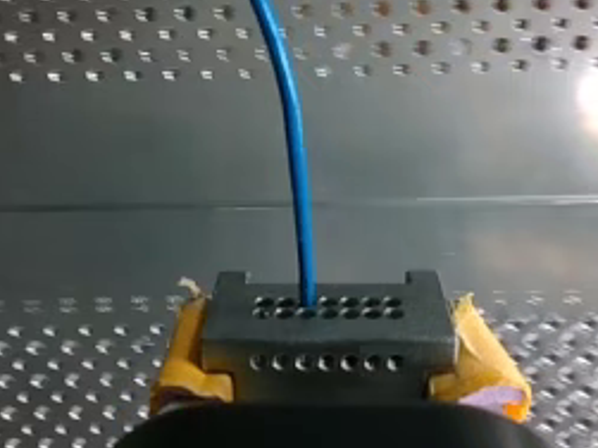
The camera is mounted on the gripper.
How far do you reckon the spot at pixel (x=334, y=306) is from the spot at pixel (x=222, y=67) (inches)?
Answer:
It comes to 10.7 in.
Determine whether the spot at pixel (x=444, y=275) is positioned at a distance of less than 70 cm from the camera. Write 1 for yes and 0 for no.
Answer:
1
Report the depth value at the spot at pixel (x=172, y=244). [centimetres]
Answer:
Looks like 39.7 cm.
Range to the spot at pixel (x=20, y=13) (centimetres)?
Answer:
The spot at pixel (x=20, y=13) sits about 37.3 cm away.
